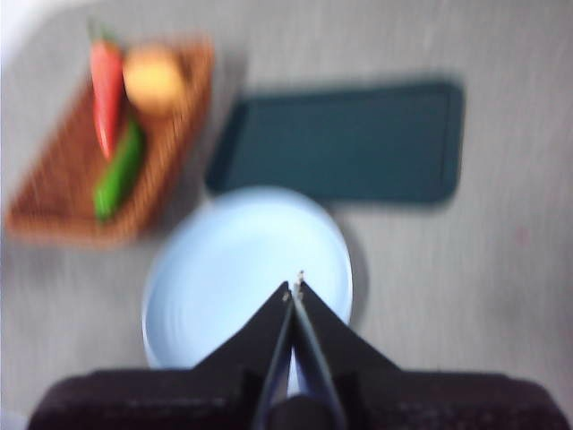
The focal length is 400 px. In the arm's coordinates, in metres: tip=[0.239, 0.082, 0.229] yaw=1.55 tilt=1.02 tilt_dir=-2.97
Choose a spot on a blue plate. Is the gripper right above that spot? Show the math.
Blue plate: at (246, 269)
Where the gripper would land: (375, 409)
Offset right in the picture ≈ -0.112 m
Offset up in the picture ≈ 0.129 m
Picture right, in the arm's axes = (cos(yaw), sin(yaw)) = (cos(1.55), sin(1.55)) = (0.021, 1.000)
Picture up, in the arm's axes = (-sin(yaw), cos(yaw)) = (-1.000, 0.021)
Move = offset right × picture right + offset up × picture up = -0.112 × (0.021, 1.000) + 0.129 × (-1.000, 0.021) = (-0.131, -0.109) m
New position = tip + move = (0.239, 0.082) + (-0.131, -0.109) = (0.108, -0.027) m
Distance to move = √((-0.131)² + (-0.109)²) = 0.170 m
Lined up (within 0.02 m)? 0.170 ≥ 0.02, so no
